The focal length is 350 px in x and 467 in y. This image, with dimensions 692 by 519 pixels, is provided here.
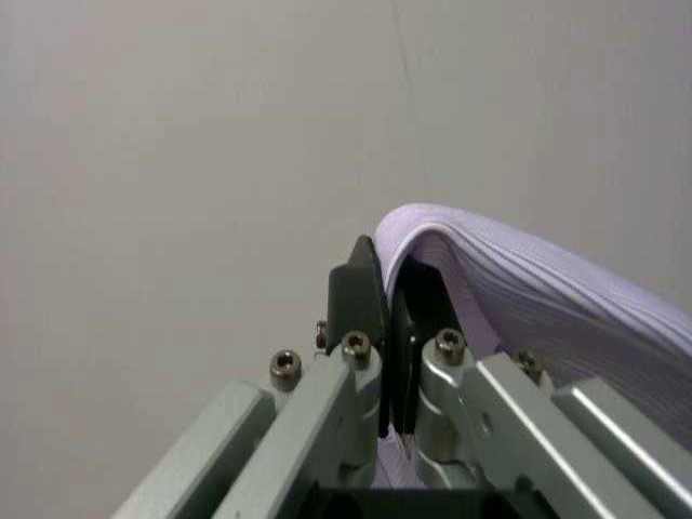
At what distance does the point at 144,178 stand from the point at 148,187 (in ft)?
0.04

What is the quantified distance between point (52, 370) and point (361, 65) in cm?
67.1

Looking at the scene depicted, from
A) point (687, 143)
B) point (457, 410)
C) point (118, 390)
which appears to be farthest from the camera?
point (118, 390)

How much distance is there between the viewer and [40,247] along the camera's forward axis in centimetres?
58.7

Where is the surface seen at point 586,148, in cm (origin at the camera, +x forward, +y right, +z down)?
(49.4, 34.8, -12.2)

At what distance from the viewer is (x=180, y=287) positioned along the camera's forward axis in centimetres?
57.9

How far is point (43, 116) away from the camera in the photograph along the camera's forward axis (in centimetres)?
54.4

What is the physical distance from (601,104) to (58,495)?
1.06m

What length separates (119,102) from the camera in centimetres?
53.0

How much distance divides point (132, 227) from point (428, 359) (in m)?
0.60

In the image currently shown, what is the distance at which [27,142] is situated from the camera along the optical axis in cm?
55.4

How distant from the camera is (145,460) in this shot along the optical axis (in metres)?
0.64

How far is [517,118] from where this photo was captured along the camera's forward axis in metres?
0.49

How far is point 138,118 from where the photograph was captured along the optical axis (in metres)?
0.53

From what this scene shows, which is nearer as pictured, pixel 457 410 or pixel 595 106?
pixel 457 410

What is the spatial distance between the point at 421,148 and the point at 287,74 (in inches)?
8.30

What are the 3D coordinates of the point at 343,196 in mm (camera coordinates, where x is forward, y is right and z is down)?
(532, 1, -75)

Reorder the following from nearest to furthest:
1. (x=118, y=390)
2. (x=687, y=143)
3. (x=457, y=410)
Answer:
(x=457, y=410) < (x=687, y=143) < (x=118, y=390)

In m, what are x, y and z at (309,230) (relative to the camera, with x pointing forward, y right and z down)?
(0.545, -0.051, -0.037)

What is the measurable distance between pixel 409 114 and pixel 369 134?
6.1cm

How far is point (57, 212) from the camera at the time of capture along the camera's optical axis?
57.2cm
